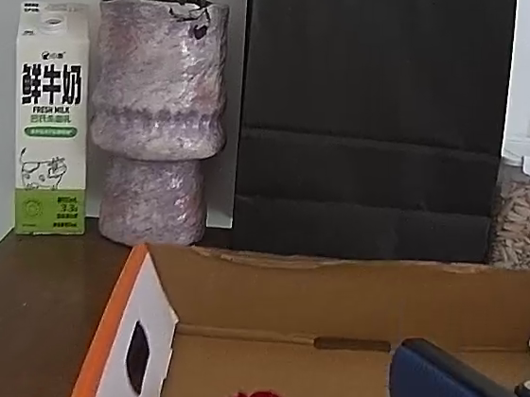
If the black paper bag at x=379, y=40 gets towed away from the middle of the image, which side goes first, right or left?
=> right
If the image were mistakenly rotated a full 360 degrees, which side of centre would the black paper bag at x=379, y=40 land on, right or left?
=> right
